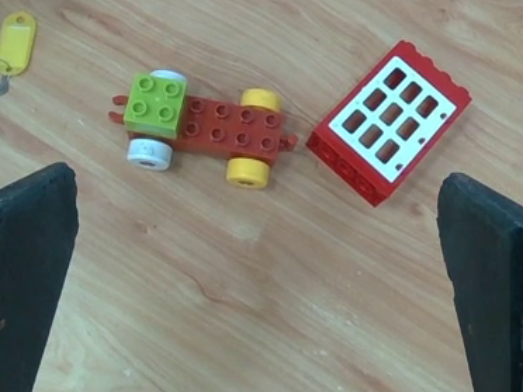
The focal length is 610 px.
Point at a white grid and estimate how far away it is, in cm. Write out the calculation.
Position in the image: (392, 167)
Edge pixels: (361, 89), (425, 145)
Size in the image = sqrt((425 - 361)**2 + (145 - 89)**2) = 85 px
Actual size ~ 5.5 cm
Depth = focal length * actual size / size in the image = 610 * 5.5 / 85 = 39.5 cm
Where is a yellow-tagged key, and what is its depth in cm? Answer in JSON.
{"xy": [16, 42], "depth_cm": 41.2}
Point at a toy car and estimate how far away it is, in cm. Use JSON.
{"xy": [173, 120], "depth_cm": 36.0}
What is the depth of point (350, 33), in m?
0.453
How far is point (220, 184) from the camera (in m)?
0.398
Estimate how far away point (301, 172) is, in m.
0.408
